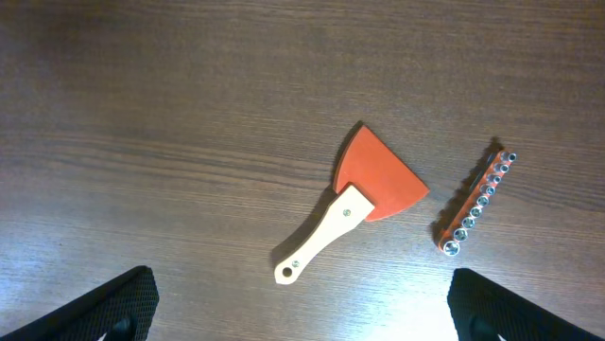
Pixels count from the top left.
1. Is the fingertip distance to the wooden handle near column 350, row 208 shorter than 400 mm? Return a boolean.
True
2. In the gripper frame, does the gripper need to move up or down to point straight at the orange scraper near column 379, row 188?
Down
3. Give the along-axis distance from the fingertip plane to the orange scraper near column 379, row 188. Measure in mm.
~209 mm
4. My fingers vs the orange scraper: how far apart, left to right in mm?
Right: 81 mm
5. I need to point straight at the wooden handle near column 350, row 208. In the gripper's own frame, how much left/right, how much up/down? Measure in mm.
Right: 50 mm; down: 95 mm
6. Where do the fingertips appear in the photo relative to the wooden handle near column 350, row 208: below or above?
Below
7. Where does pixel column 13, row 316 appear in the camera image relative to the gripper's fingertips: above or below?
Below
